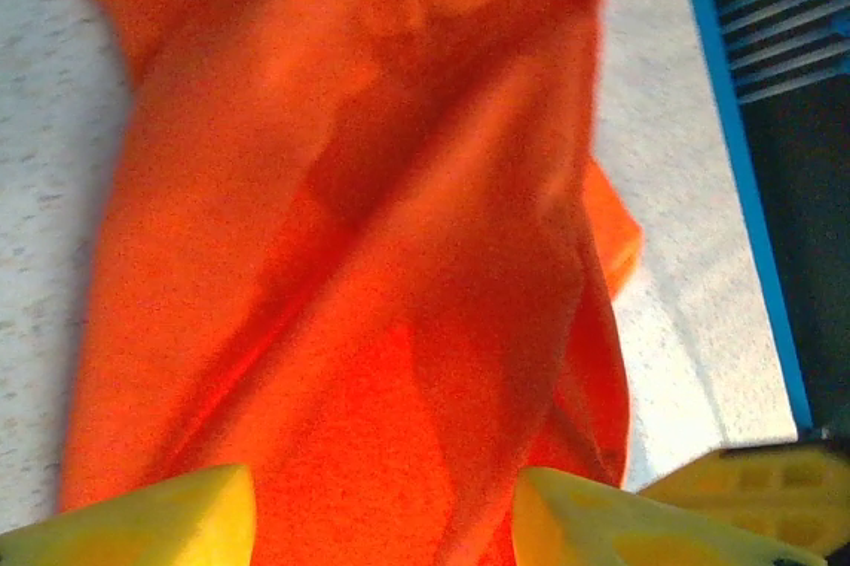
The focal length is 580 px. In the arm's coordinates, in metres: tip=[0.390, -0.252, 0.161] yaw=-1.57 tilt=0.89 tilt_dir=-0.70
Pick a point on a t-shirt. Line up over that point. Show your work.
T-shirt: pixel (375, 228)
Spot straight below the gripper: (144, 434)
Error right in the picture: about 0.080 m
Error up in the picture: about 0.081 m
Picture right, in the arm's axes = (cos(yaw), sin(yaw)) = (cos(-1.57), sin(-1.57)) = (0.001, -1.000)
Picture up, in the arm's axes = (-sin(yaw), cos(yaw)) = (1.000, 0.001)
Move = error right * picture right + error up * picture up = 0.080 * (0.001, -1.000) + 0.081 * (1.000, 0.001) = (0.081, -0.080) m
Goal = tip + move = (0.390, -0.252) + (0.081, -0.080) = (0.471, -0.332) m
Length of the move = sqrt(0.081^2 + (-0.080)^2) = 0.114 m
Lined up to begin with (within 0.02 m)? 0.114 >= 0.02, so no
